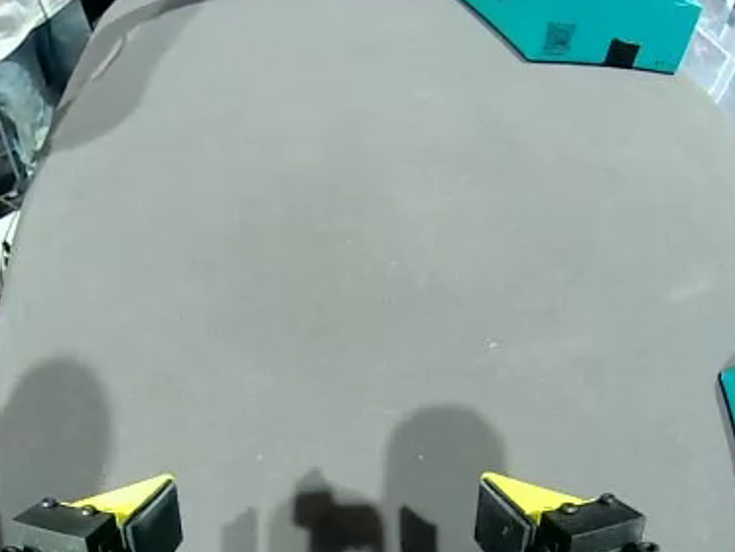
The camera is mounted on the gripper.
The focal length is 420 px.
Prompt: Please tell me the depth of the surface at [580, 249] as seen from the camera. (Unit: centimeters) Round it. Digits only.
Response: 30

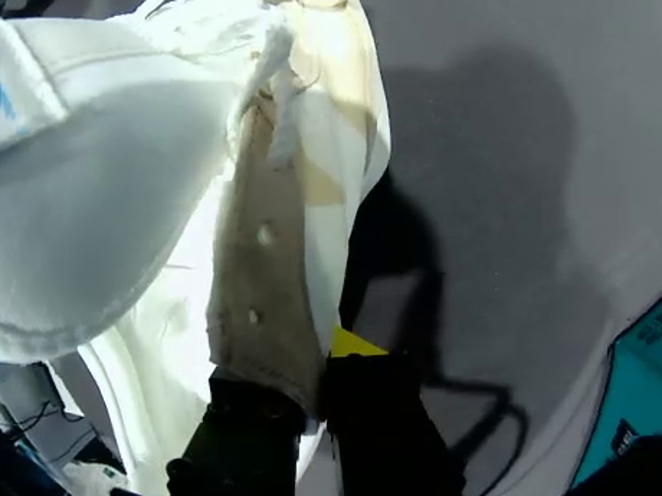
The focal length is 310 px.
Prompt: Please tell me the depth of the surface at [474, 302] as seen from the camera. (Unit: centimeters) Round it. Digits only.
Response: 18

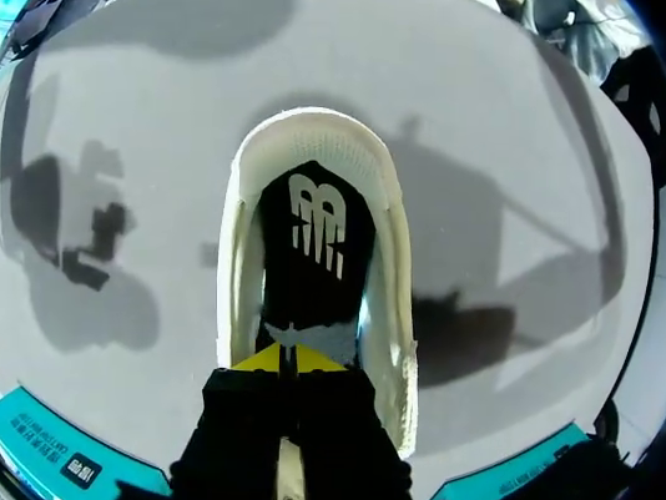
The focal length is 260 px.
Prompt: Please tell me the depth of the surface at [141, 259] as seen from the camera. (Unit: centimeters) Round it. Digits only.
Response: 17

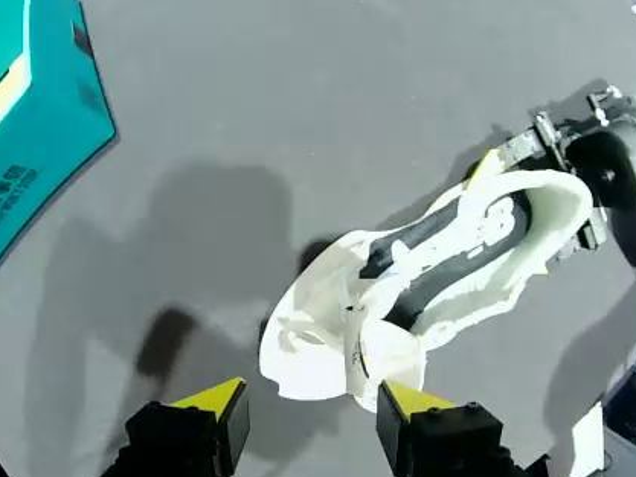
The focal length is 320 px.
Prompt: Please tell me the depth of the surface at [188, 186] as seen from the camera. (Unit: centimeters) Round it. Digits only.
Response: 29

